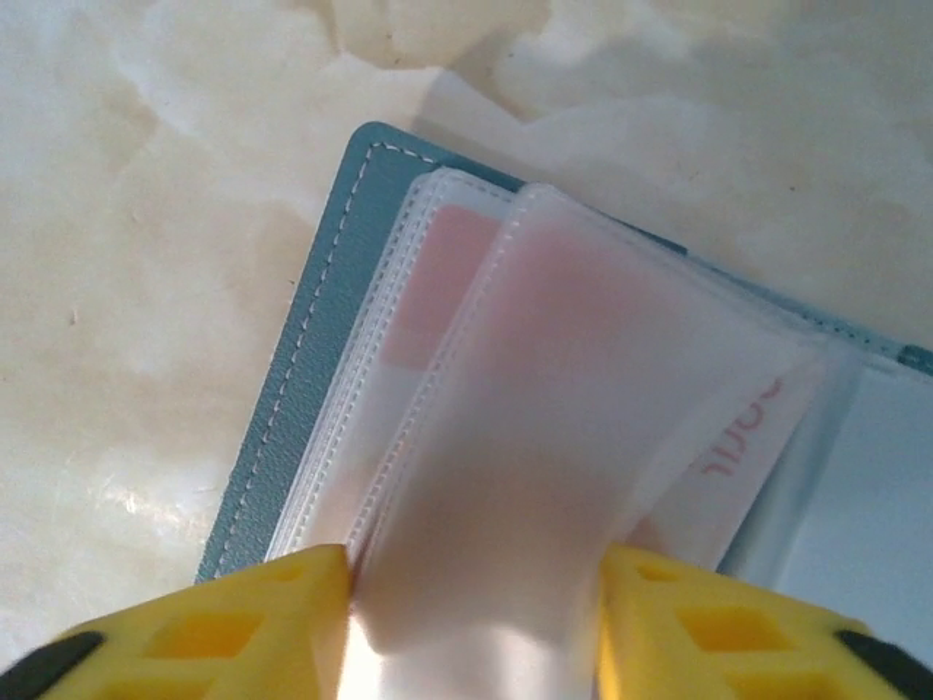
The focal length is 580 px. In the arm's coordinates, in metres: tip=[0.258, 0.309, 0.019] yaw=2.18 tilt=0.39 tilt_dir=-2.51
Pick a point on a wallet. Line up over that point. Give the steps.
Wallet: pixel (435, 320)
Spot straight below the gripper: (470, 568)
Offset right in the image ≈ -0.005 m
Offset up in the image ≈ 0.041 m
Image right, in the arm's axes = (cos(yaw), sin(yaw)) = (cos(2.18), sin(2.18)) = (-0.572, 0.820)
Image up, in the arm's axes = (-sin(yaw), cos(yaw)) = (-0.820, -0.572)
Move = offset right * image right + offset up * image up = -0.005 * (-0.572, 0.820) + 0.041 * (-0.820, -0.572) = (-0.031, -0.028) m
Target = tip + move = (0.258, 0.309) + (-0.031, -0.028) = (0.227, 0.281) m
Distance to move = sqrt((-0.031)^2 + (-0.028)^2) = 0.042 m
Already lined up (within 0.02 m)? 0.042 >= 0.02, so no
